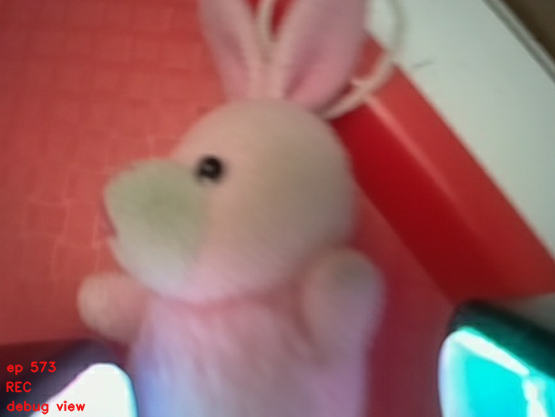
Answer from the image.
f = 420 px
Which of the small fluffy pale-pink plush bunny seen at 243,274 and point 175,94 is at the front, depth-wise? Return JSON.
{"answer": "small fluffy pale-pink plush bunny seen at 243,274"}
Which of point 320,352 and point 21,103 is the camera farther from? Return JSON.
{"answer": "point 21,103"}
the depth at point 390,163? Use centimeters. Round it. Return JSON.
{"answer_cm": 9}
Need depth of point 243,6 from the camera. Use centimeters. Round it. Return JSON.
{"answer_cm": 8}
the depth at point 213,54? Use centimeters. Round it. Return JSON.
{"answer_cm": 9}
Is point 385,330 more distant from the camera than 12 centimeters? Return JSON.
{"answer": false}
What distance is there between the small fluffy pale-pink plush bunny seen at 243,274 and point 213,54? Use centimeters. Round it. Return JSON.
{"answer_cm": 5}
